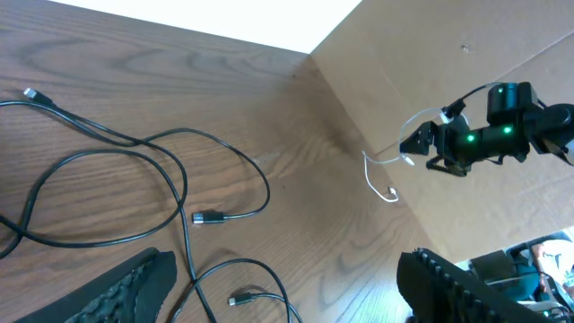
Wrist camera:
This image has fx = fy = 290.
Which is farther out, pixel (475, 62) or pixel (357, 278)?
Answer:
Pixel (475, 62)
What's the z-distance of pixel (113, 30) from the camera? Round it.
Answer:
45 cm
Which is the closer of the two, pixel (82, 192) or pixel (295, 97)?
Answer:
Pixel (82, 192)
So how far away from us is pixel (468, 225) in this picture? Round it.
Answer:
84 cm
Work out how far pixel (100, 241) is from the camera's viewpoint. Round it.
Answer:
29 cm
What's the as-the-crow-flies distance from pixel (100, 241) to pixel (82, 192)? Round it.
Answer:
6 cm
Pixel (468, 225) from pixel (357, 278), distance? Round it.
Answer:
49 cm
